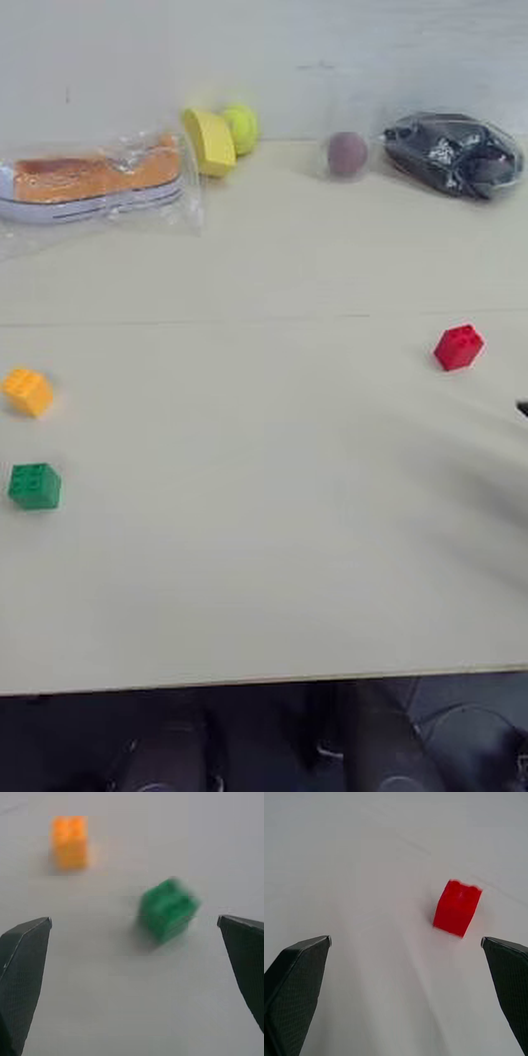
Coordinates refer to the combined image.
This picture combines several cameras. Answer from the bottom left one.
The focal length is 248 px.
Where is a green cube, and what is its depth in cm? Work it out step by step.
Position in the image: (167, 910)
Edge pixels: (146, 891), (184, 929)
Size in pixels = sqrt((184 - 146)^2 + (929 - 891)^2) = 54 px
True size: about 4.0 cm
Distance from the camera = focal length * true size / size in pixels = 248 * 4.0 / 54 = 18.4 cm
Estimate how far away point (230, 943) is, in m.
0.093
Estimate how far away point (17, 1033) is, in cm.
6.5
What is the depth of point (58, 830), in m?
0.214
